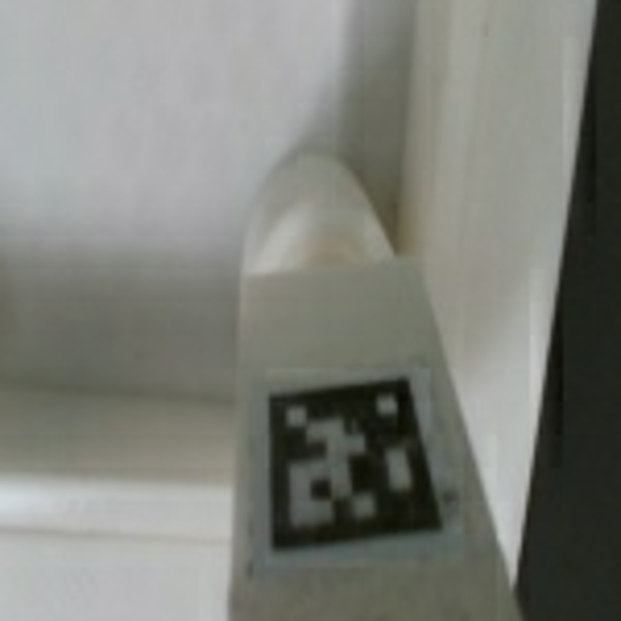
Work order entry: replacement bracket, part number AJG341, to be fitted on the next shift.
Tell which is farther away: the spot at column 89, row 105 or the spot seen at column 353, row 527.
the spot at column 89, row 105
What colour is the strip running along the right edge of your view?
It is a very dark grey, close to black.
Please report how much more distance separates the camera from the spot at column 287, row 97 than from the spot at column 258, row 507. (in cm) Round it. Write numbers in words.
seven centimetres
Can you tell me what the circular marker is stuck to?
The marker is square, not circular; it's on a pale, flat-faced piece.
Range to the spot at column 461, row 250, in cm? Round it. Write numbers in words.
thirteen centimetres
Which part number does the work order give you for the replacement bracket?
The part number for the replacement bracket is AJG341.
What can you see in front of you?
A pale piece with a rounded end, a square printed marker, pale surfaces and ledges, a dark strip
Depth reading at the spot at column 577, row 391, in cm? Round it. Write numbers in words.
seventeen centimetres
